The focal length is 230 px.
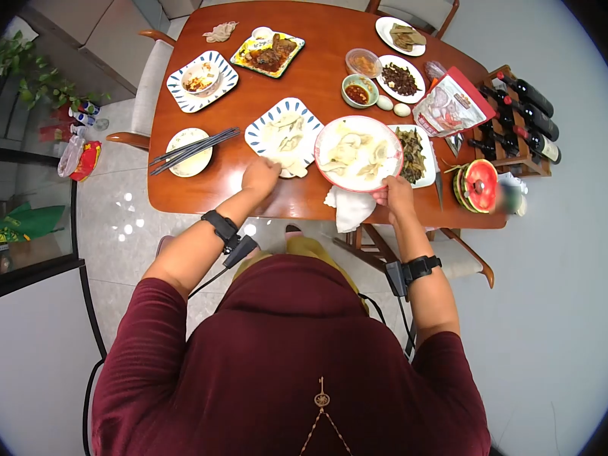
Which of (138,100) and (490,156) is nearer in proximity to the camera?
(138,100)

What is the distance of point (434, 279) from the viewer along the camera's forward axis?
14.18 inches

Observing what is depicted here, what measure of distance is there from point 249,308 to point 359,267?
125.4 cm

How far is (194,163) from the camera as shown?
529 millimetres

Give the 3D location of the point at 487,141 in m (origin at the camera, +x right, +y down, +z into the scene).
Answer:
(0.682, -0.327, 0.622)

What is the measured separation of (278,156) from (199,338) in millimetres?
476

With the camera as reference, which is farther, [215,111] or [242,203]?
[215,111]

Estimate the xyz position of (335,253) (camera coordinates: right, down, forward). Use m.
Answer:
(0.197, 0.160, 1.438)

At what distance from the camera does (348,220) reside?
603mm

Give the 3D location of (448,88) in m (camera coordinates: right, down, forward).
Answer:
(0.389, -0.378, 0.452)

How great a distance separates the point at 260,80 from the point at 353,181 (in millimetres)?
406

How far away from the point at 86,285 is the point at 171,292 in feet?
5.741

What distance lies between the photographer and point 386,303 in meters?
1.570

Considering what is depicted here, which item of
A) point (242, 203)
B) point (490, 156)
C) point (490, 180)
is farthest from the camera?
point (490, 156)

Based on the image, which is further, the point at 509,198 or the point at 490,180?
the point at 509,198

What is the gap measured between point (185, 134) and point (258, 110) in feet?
0.671

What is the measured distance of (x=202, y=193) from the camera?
57.3cm

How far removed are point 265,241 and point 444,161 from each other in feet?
3.353

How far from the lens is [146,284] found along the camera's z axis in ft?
0.842

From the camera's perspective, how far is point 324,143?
53.5cm

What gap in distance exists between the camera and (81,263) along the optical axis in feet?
3.793

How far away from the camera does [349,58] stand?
551mm

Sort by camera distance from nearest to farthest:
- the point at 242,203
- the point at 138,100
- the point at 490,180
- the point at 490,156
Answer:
1. the point at 242,203
2. the point at 138,100
3. the point at 490,180
4. the point at 490,156
